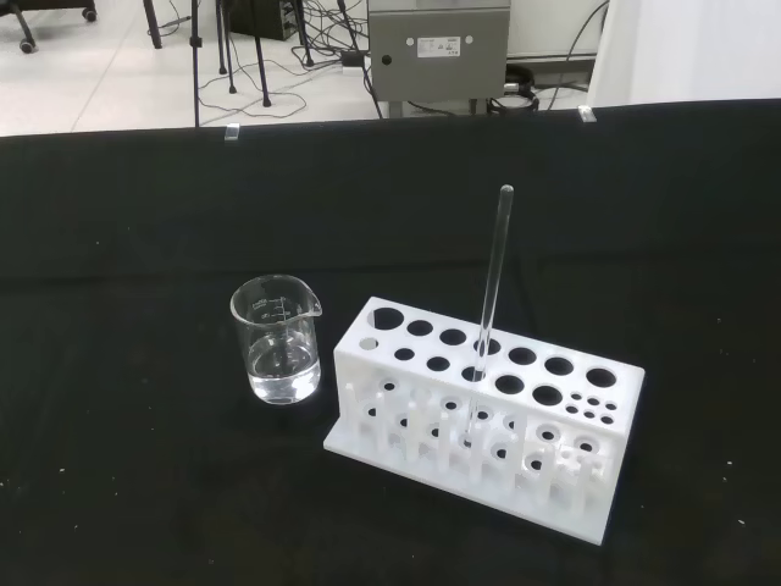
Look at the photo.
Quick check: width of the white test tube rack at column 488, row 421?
133 millimeters
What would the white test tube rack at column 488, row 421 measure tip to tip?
227 millimeters
